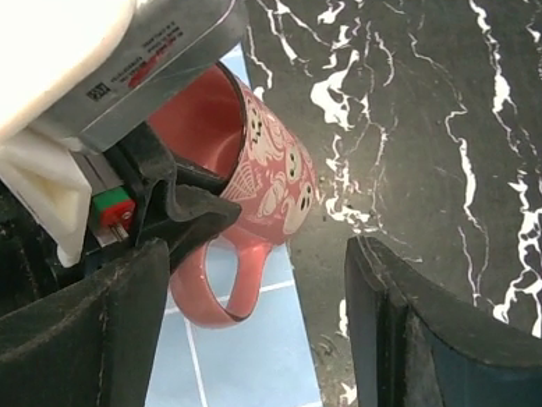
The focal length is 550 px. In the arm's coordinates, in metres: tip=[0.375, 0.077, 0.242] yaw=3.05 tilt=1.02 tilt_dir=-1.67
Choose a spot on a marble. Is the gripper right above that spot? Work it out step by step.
Marble: at (440, 41)
Going straight down, the gripper lands at: (258, 255)
Error right in the image ≈ 0.131 m
Error up in the image ≈ 0.157 m
Image right, in the arm's axes = (cos(yaw), sin(yaw)) = (cos(3.05), sin(3.05)) = (-0.996, 0.091)
Image up, in the arm's axes = (-sin(yaw), cos(yaw)) = (-0.091, -0.996)
Move = error right · image right + error up · image up = 0.131 · (-0.996, 0.091) + 0.157 · (-0.091, -0.996) = (-0.145, -0.144) m
Goal = tip + move = (0.375, 0.077) + (-0.145, -0.144) = (0.230, -0.067) m
Length of the move = √((-0.145)² + (-0.144)²) = 0.204 m
Lined up (within 0.02 m)? 0.204 ≥ 0.02, so no
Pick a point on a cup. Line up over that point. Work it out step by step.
Cup: at (215, 124)
Going straight down, the gripper lands at: (258, 255)
Error right in the image ≈ -0.024 m
Error up in the image ≈ 0.070 m
Image right, in the arm's axes = (cos(yaw), sin(yaw)) = (cos(3.05), sin(3.05)) = (-0.996, 0.091)
Image up, in the arm's axes = (-sin(yaw), cos(yaw)) = (-0.091, -0.996)
Move = error right · image right + error up · image up = -0.024 · (-0.996, 0.091) + 0.070 · (-0.091, -0.996) = (0.018, -0.072) m
Goal = tip + move = (0.375, 0.077) + (0.018, -0.072) = (0.393, 0.005) m
Length of the move = √(0.018² + (-0.072)²) = 0.074 m
Lined up before moving (within 0.02 m)? 0.074 ≥ 0.02, so no
